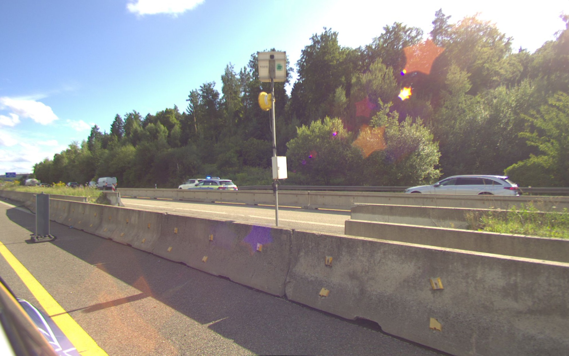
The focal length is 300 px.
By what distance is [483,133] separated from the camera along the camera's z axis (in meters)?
34.3

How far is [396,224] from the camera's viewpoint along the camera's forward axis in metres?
5.93

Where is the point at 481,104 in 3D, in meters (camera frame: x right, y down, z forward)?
(26.05, -9.11, 38.21)

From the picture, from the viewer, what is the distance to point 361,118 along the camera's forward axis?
47.0m

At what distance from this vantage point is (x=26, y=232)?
30.6 ft

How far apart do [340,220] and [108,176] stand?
7434 cm

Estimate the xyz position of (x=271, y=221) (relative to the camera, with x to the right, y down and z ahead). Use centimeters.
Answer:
(-29, 143, 970)

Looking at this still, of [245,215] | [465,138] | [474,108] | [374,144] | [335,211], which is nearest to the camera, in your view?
[245,215]

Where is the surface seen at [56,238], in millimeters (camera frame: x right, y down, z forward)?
(-6062, 1625, 8003)

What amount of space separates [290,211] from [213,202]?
7357 mm

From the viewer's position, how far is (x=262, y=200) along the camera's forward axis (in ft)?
51.6

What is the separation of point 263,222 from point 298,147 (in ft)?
75.1

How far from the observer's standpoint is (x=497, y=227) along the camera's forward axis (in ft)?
12.7

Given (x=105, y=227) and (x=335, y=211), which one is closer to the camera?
(x=105, y=227)

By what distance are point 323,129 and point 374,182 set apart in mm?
7250

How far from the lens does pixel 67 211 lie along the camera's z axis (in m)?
10.8

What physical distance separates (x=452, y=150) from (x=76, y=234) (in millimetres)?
37581

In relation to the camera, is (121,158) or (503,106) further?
(121,158)

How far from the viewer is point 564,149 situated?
19499mm

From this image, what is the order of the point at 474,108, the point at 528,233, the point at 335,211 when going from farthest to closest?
the point at 474,108 → the point at 335,211 → the point at 528,233

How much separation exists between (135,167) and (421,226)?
6572 cm

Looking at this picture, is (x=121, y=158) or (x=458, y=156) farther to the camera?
(x=121, y=158)

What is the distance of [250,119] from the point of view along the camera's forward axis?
7812 cm
